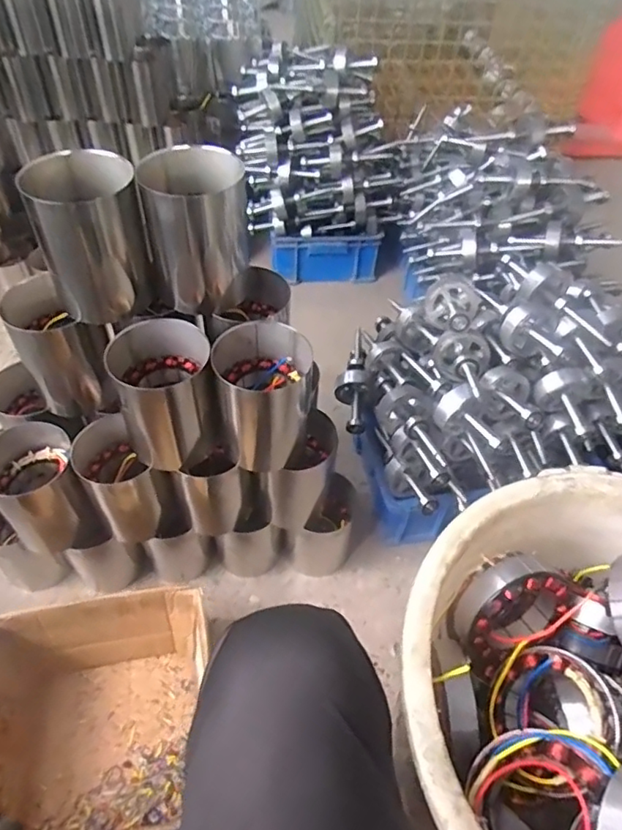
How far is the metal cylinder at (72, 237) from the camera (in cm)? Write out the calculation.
Edges: (64, 150), (127, 317)
Actual span ≈ 22.2 cm
Apparent span = sqrt((127 - 64)^2 + (317 - 150)^2) = 178 px
Focal length ≈ 560 px
Depth = focal length * actual span / apparent span = 560 * 22.2 / 178 = 69.8 cm
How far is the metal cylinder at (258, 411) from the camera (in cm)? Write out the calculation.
Edges: (264, 320), (264, 472)
Actual span ≈ 20.3 cm
Apparent span = 472 - 320 = 152 px
Depth = focal length * actual span / apparent span = 560 * 20.3 / 152 = 74.8 cm
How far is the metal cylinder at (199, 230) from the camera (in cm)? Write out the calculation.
Edges: (178, 145), (211, 313)
Actual span ≈ 21.7 cm
Apparent span = sqrt((211 - 178)^2 + (313 - 145)^2) = 171 px
Depth = focal length * actual span / apparent span = 560 * 21.7 / 171 = 71.1 cm
